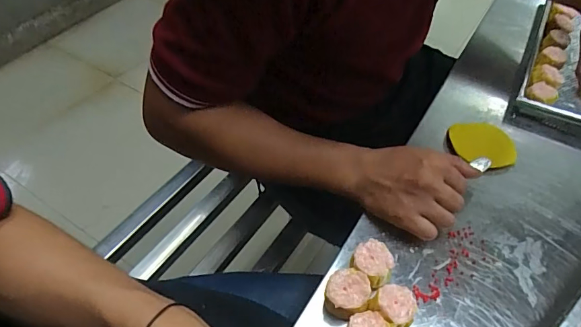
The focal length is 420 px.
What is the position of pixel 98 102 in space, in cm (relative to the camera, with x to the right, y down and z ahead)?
(-85.6, -27.1, 185.4)

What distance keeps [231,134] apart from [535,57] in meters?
0.49

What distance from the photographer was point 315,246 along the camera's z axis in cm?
67.3

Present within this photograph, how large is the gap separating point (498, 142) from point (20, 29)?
214.6cm

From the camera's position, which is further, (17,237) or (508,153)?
(508,153)

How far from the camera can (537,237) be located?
1.482ft

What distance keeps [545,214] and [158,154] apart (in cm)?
169.7

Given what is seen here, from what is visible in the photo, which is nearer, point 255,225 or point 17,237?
point 17,237

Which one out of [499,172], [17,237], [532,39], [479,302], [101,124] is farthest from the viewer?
[101,124]

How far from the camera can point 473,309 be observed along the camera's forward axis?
1.291ft

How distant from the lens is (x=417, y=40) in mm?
535

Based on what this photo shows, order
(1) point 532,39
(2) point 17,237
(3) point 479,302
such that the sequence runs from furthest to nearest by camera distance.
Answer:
(1) point 532,39, (3) point 479,302, (2) point 17,237

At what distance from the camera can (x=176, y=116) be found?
0.43 metres

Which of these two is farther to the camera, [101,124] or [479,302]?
[101,124]

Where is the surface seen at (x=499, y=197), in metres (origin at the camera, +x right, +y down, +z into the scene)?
(0.245, 0.040, 0.485)

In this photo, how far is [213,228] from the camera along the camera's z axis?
0.70 metres

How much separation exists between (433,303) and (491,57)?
46.3 centimetres

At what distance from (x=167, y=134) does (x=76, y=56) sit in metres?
1.76

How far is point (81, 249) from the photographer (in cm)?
33.8

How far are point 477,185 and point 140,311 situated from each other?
0.39 m

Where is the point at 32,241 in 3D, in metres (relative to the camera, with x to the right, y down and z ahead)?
(-0.203, 0.061, 0.327)

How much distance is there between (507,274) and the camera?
1.378 ft

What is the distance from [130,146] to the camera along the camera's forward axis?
1894 mm
